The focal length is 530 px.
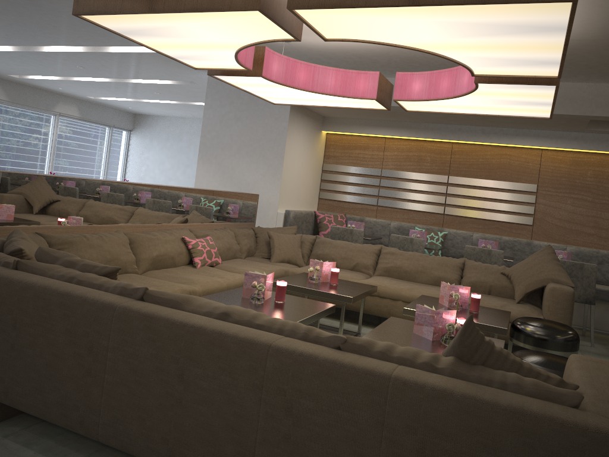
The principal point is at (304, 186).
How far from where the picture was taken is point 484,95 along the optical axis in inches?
141

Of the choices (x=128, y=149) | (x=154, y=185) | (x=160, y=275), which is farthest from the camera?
(x=128, y=149)

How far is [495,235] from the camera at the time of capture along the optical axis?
6.50 m

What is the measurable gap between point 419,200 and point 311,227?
149 centimetres

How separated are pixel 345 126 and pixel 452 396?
605 centimetres

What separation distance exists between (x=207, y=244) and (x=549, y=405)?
330 centimetres

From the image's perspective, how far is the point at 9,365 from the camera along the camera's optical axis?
205 centimetres

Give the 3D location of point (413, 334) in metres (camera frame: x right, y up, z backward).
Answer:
(0.59, -0.80, -2.85)

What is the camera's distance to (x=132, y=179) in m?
13.1

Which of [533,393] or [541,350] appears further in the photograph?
[541,350]

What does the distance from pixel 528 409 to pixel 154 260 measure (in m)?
2.97

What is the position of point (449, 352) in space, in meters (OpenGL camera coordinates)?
(0.45, -0.51, -1.63)

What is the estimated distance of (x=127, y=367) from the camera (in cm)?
183

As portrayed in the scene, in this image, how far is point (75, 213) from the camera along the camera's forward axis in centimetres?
357

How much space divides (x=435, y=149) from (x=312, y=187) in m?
1.74

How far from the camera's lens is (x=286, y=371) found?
5.23ft

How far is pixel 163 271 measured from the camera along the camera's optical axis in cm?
386

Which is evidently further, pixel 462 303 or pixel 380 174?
pixel 380 174

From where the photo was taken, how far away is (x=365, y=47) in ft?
16.0

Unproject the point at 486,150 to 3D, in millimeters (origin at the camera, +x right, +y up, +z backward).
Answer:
(2323, 471, -6723)

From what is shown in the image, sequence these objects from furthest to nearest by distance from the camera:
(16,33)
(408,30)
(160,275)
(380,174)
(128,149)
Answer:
(128,149), (380,174), (16,33), (160,275), (408,30)

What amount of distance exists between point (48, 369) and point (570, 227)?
600cm

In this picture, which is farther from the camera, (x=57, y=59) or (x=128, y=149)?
(x=128, y=149)
